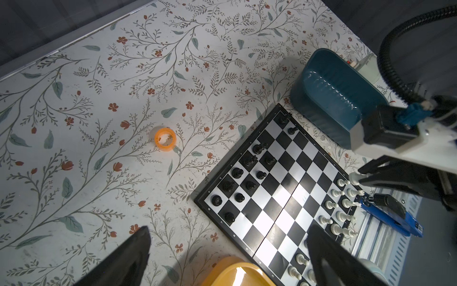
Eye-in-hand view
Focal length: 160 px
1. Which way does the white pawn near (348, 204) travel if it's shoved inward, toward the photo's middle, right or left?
left
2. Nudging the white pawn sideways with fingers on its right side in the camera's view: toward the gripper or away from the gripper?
toward the gripper
